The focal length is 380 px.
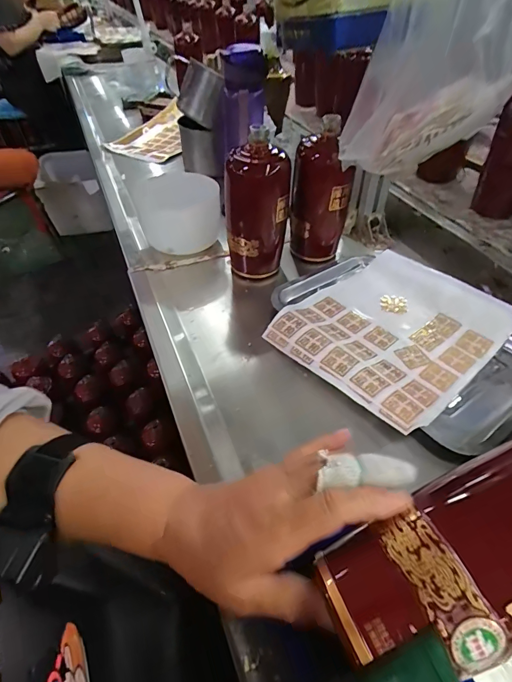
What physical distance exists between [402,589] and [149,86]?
6.123 feet

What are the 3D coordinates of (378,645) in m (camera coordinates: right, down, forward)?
(0.058, 0.145, 0.179)

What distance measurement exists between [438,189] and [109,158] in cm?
70.7

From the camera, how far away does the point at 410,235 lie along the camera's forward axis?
2.093ft

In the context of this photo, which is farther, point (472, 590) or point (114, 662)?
point (114, 662)

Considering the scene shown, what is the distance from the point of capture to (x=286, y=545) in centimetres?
21.2

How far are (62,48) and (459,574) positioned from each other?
6.588 ft

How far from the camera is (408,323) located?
48.6 cm

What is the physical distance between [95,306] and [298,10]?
3.723ft

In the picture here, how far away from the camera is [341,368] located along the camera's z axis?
40.8 centimetres

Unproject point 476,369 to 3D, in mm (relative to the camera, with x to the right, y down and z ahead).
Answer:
(255, 33, 434)

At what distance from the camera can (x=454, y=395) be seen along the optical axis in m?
0.407

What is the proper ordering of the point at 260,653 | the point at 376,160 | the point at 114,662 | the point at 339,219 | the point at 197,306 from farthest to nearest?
the point at 197,306 → the point at 339,219 → the point at 376,160 → the point at 114,662 → the point at 260,653

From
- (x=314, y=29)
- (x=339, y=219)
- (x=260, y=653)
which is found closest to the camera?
(x=260, y=653)

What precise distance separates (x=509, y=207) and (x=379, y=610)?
2.145ft

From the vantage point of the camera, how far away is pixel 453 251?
56.8cm

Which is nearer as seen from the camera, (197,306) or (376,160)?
(376,160)

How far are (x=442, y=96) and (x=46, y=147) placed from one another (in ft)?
7.785

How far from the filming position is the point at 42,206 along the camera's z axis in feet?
5.301

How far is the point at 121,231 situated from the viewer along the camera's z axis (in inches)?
70.09

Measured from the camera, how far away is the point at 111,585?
1.119ft

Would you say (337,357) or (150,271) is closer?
(337,357)

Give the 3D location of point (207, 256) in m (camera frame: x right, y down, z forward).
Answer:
(-0.075, -0.130, 0.580)
